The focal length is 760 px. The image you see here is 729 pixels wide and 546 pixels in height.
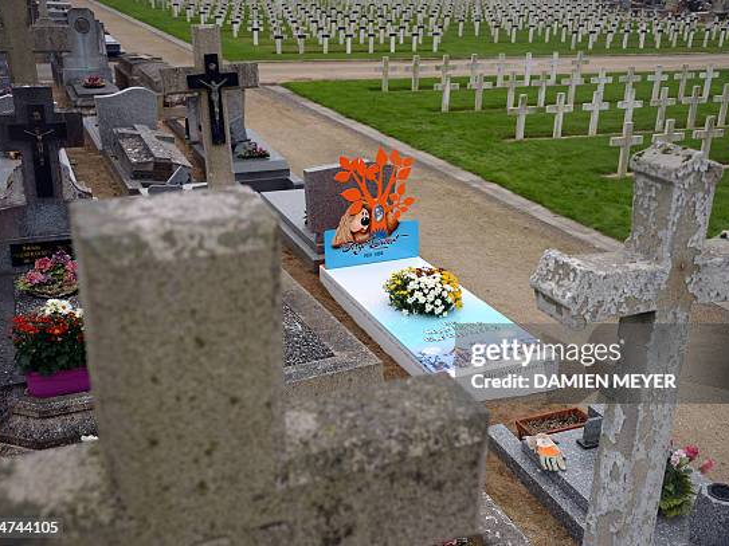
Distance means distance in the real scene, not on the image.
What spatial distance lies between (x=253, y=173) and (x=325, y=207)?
3.43m

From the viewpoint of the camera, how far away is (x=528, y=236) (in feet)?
36.3

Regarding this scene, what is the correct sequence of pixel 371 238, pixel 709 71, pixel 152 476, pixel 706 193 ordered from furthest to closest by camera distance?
1. pixel 709 71
2. pixel 371 238
3. pixel 706 193
4. pixel 152 476

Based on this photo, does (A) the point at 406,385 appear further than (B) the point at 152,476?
Yes

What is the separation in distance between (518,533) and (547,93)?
19059mm

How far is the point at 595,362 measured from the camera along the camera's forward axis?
796 centimetres

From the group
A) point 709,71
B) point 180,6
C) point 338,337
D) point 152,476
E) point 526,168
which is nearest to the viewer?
point 152,476

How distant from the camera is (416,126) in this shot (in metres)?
17.7

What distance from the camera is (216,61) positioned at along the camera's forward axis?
8.96 metres

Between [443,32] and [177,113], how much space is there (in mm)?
21483

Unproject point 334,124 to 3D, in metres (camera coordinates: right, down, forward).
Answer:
(-0.70, -3.52, 17.88)

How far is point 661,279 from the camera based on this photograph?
11.7 feet

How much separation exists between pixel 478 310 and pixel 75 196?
16.9 feet

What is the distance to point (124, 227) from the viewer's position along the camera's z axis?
4.12 feet

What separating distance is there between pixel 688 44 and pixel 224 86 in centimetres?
3227

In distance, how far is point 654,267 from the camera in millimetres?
3527

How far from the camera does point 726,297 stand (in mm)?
3676

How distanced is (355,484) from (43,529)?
0.59 metres

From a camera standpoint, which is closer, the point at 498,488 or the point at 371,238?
the point at 498,488

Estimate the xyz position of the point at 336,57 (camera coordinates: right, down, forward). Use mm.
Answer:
(-1043, -8021, 28093)

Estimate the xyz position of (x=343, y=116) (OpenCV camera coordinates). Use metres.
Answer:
(-0.53, -3.89, 18.75)

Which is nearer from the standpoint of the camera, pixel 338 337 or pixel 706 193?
pixel 706 193

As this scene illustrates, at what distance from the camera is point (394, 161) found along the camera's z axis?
9.31m
